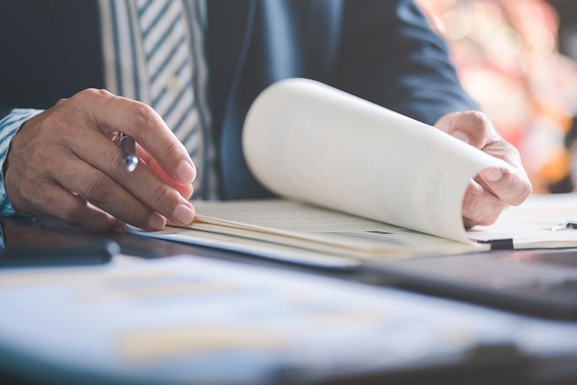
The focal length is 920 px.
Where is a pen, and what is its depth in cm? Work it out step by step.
Location: (128, 152)
Endpoints: (123, 133), (132, 171)
Apparent span = sqrt((132 - 123)**2 + (171 - 133)**2) = 39 px
Actual span ~ 2.9 cm
Depth = focal length * actual span / apparent span = 920 * 2.9 / 39 = 68.4 cm
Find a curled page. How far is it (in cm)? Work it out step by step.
Location: (360, 158)
Endpoints: (245, 120), (464, 193)
Apparent span = sqrt((464 - 245)**2 + (193 - 120)**2) = 231 px
Actual span ~ 19.3 cm
Depth = focal length * actual span / apparent span = 920 * 19.3 / 231 = 76.9 cm
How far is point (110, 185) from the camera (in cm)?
71.5
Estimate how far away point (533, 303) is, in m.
0.489
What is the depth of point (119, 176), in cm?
71.5
